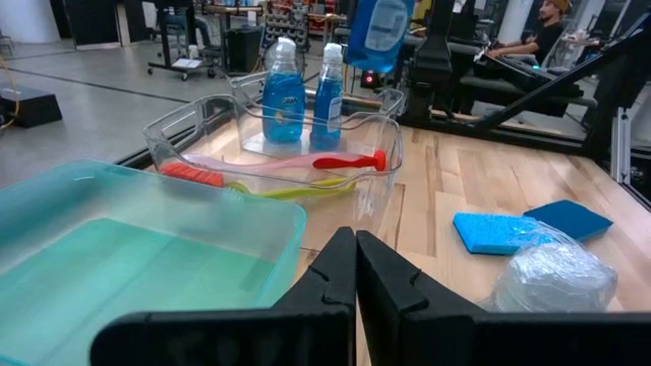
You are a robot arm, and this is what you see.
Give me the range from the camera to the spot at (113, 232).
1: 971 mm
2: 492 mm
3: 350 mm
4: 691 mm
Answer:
3: 350 mm
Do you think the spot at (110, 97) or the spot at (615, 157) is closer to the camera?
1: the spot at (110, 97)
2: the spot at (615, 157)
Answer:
2: the spot at (615, 157)
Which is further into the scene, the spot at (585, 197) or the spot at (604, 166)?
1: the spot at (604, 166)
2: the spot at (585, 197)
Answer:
1: the spot at (604, 166)
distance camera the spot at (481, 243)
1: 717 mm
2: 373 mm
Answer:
2: 373 mm
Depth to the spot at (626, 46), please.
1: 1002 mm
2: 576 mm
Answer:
2: 576 mm
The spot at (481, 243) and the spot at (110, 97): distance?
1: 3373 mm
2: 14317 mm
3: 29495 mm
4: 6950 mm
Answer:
1: 3373 mm
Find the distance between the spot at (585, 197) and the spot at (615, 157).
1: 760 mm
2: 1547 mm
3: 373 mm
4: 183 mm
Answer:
4: 183 mm
